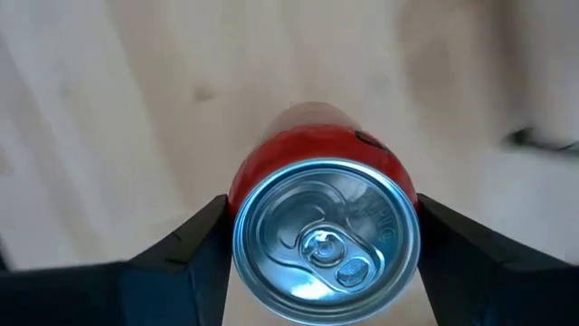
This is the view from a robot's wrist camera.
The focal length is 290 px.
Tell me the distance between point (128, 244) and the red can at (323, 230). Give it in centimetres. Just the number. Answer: 26.8
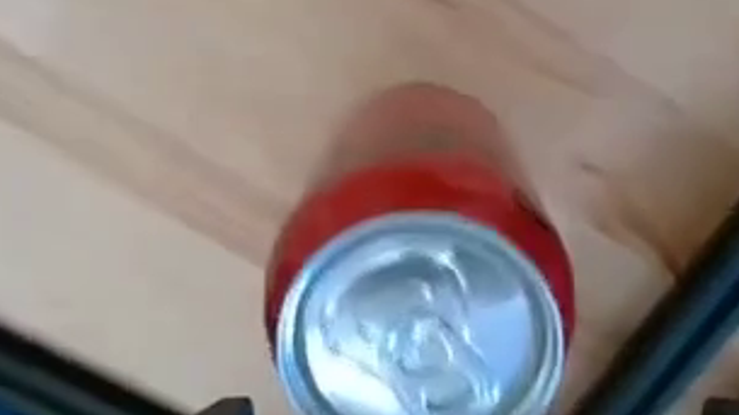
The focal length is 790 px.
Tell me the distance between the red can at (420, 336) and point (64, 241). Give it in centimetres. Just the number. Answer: 18.4
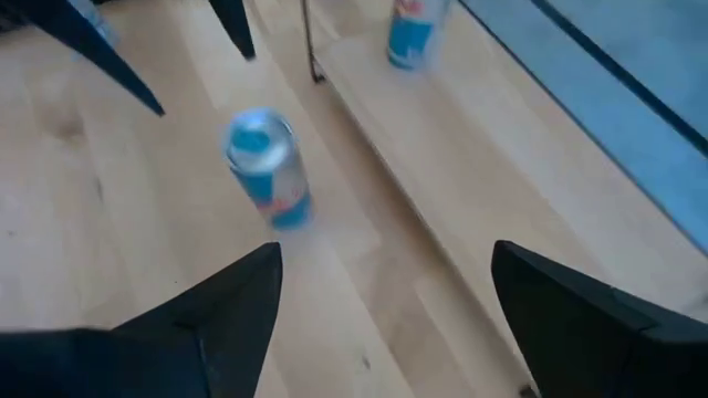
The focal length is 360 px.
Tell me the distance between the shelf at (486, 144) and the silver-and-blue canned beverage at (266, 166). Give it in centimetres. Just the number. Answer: 22.6
